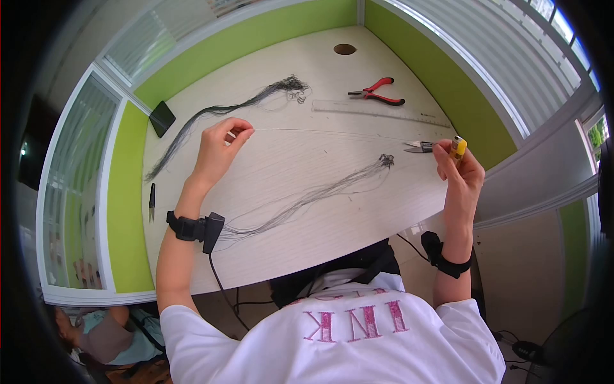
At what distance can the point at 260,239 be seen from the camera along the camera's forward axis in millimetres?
325

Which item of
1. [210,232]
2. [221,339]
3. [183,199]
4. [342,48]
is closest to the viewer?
[221,339]

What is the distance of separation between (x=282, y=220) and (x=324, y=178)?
0.338ft

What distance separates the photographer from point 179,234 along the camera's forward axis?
0.244 metres

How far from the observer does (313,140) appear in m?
0.367

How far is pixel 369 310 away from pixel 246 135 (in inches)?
12.46

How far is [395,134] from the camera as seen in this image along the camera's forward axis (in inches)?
13.80

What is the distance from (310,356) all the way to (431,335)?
13.9 cm

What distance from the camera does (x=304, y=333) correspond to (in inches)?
7.53

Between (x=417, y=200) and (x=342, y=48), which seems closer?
(x=417, y=200)

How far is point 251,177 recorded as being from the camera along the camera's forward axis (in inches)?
13.99

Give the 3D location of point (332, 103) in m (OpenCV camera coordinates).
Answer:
(0.035, -0.178, 0.382)

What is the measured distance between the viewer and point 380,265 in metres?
0.464

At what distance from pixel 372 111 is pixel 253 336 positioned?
0.438 m

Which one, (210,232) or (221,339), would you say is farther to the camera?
(210,232)

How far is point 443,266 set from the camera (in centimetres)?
26.1

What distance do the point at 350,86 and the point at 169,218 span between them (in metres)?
0.442

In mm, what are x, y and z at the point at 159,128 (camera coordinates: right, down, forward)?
(-473, -183, 436)

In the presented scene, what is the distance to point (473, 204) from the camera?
0.189 metres

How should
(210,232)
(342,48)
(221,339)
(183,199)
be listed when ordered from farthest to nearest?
(342,48) → (210,232) → (183,199) → (221,339)

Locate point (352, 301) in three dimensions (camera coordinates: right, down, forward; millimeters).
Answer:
(52, 160, 242)

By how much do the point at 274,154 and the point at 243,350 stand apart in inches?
12.78
